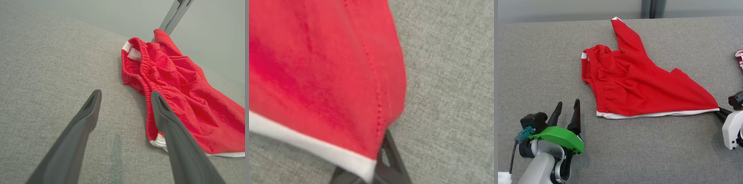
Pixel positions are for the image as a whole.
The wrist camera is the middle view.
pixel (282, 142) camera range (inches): 3.8
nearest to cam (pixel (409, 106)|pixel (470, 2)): pixel (409, 106)
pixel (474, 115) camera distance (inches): 4.2
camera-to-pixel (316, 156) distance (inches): 3.8
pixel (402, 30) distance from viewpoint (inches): 4.7
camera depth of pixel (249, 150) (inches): 3.7
